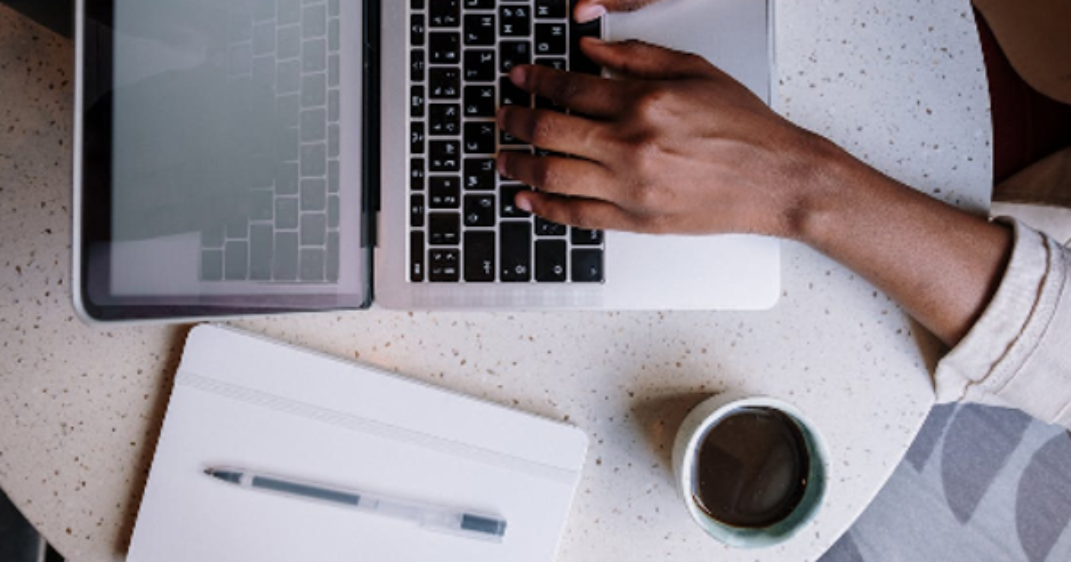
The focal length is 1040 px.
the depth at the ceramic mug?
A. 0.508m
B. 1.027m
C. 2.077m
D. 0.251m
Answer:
A
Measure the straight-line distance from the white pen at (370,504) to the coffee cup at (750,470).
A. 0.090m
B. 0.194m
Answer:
B
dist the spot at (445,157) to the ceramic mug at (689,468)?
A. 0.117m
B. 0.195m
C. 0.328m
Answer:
B
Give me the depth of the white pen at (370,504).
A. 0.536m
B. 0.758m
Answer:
A
